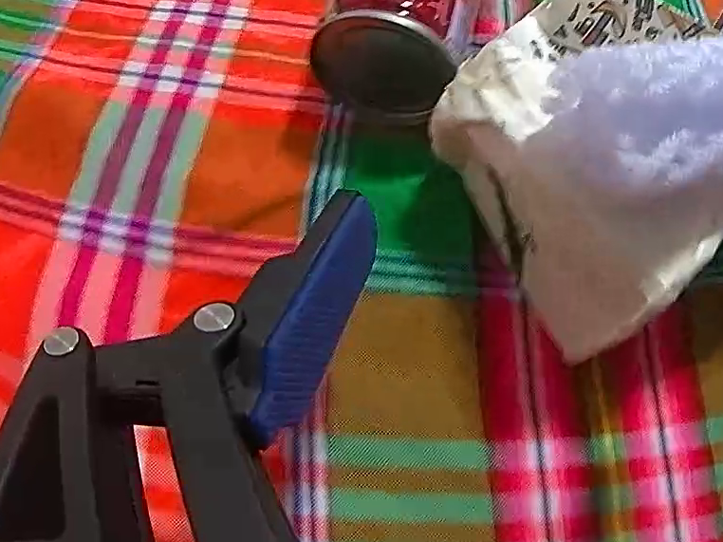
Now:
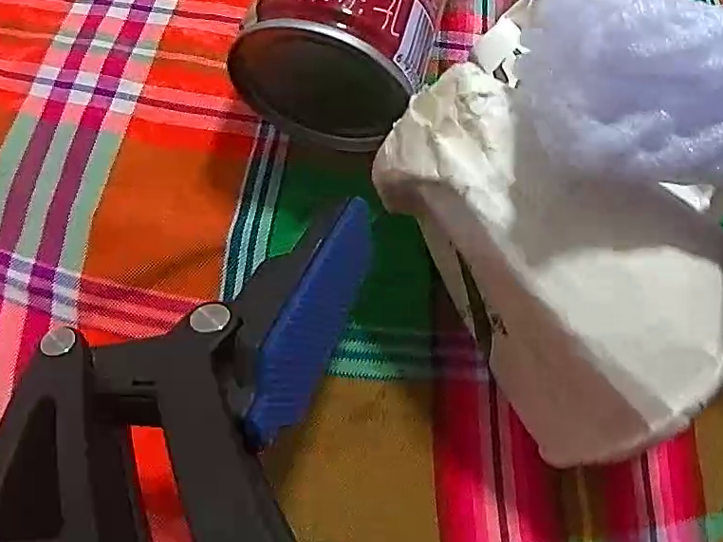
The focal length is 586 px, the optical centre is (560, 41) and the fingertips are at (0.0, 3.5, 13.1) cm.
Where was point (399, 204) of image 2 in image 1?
[449, 149]
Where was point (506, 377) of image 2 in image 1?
[535, 290]
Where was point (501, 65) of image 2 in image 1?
[528, 39]
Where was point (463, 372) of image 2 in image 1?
[500, 291]
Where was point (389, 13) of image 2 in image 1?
[439, 8]
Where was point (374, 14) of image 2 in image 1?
[428, 8]
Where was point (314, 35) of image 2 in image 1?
[383, 23]
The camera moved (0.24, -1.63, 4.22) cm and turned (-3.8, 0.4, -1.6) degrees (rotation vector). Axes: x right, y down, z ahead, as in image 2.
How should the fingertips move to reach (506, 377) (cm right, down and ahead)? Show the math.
In image 1: (535, 290)
Lens distortion: too large to triangulate
Estimated depth ~ 11.1 cm
Right of the camera ~ -1.2 cm
Down from the camera ~ 7.2 cm
Offset = (right, down, depth) - fingertips = (-1.2, 7.2, 11.1) - (0.0, 3.5, 13.1) = (-1.2, 3.7, -2.0) cm
Between the fingers? no
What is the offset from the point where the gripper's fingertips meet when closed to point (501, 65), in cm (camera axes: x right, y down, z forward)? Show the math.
In image 1: (528, 39)
Lens distortion: small
Without the rotation = (528, 39) rotated by (3.8, -0.4, 1.6) degrees = (524, -1)
Shift in y = -1 - 65 = -66 px
Pixels from centre = -1 - 41 = -42 px
Depth = (focal length * move down - pixels from centre * move ahead) / shift = (586 * (-1.63) - (-42) * 4.22) / (-66) = (-955.18 - (-177.24)) / (-66) = -777.94 / (-66) = 11.8 cm
Right of the camera = (x - centre x) * depth / focal length = (501 - 560) * 11.8 / 586 = -1.2 cm
Down from the camera = (y - centre y) * depth / focal length = (65 - 41) * 11.8 / 586 = 0.5 cm
Offset = (right, down, depth) - fingertips = (-1.2, 0.5, 11.8) - (0.0, 3.5, 13.1) = (-1.2, -3.0, -1.3) cm
Between the fingers? no
